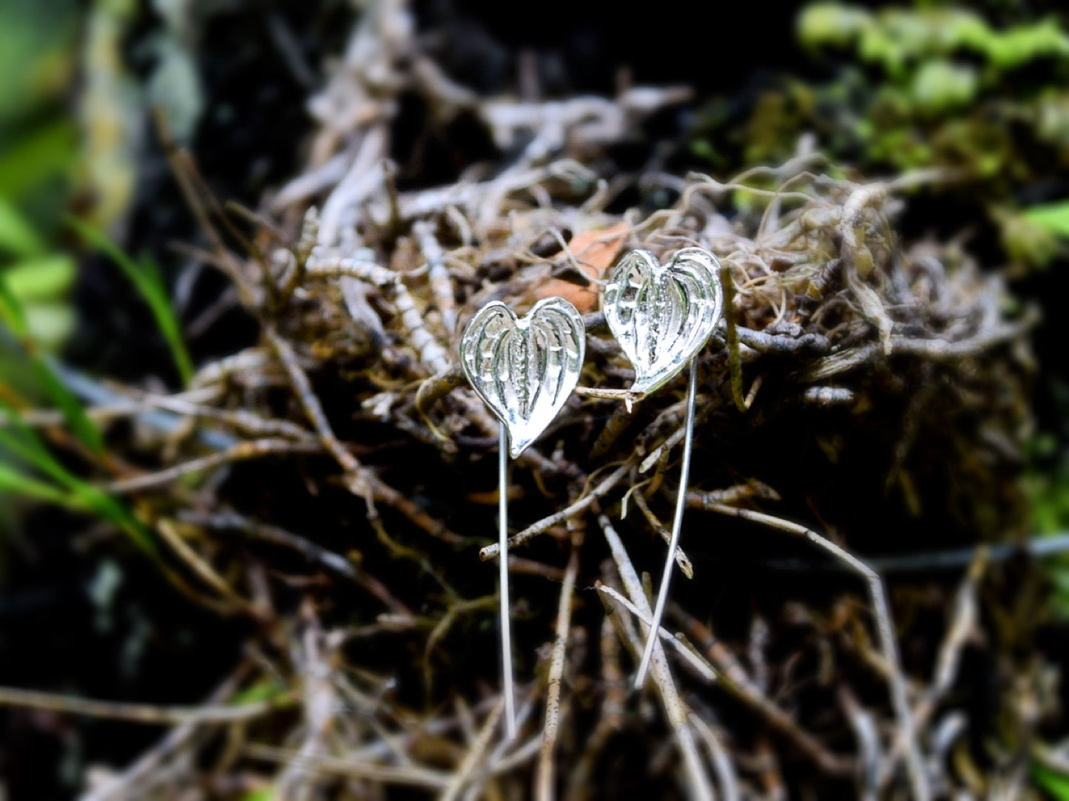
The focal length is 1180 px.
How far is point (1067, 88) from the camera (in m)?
0.146
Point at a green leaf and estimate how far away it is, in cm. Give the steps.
Location: (146, 291)
Edges: (76, 218), (191, 379)
Apparent size = sqrt((191 - 76)**2 + (379 - 218)**2) = 198 px
Real size ~ 2.2 cm
Distance = focal length * real size / apparent size = 1180 * 2.2 / 198 = 13.1 cm
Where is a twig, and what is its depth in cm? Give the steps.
Location: (352, 768)
Edges: (243, 751), (448, 783)
Apparent size = sqrt((448 - 243)**2 + (783 - 751)**2) = 207 px
Real size ~ 2.1 cm
Distance = focal length * real size / apparent size = 1180 * 2.1 / 207 = 12.0 cm
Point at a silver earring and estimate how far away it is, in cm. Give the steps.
Location: (521, 407)
Edges: (508, 734), (540, 301)
Apparent size = sqrt((540 - 508)**2 + (734 - 301)**2) = 434 px
Real size ~ 3.3 cm
Distance = focal length * real size / apparent size = 1180 * 3.3 / 434 = 9.0 cm
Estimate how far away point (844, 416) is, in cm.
9.6
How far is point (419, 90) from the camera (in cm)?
14.3
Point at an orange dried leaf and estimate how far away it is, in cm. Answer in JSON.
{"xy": [590, 263], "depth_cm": 10.0}
